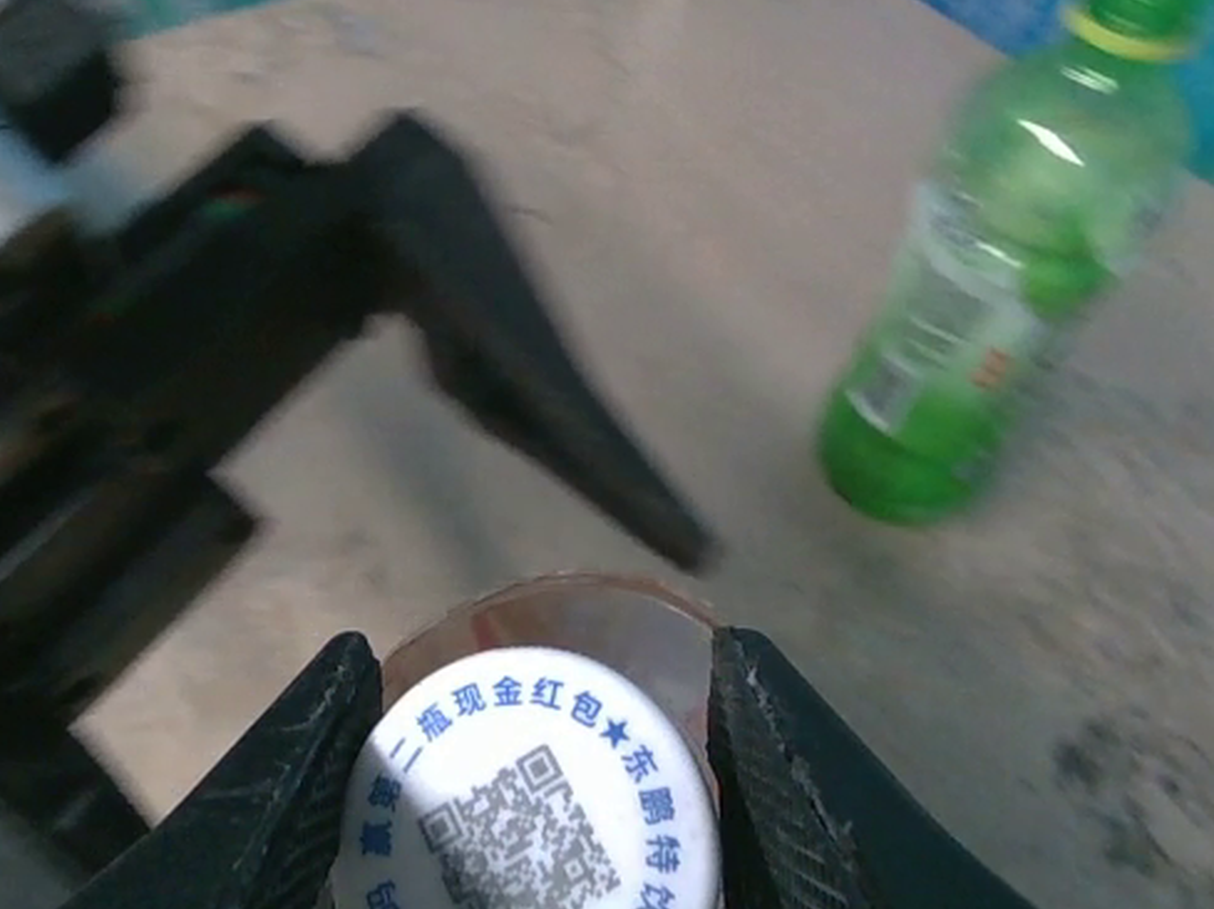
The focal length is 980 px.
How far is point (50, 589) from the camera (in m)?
0.155
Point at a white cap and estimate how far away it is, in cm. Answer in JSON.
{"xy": [530, 815], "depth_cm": 7.4}
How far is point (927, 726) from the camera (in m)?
0.334
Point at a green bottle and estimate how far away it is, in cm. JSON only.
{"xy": [1043, 194], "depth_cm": 26.2}
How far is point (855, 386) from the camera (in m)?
0.361
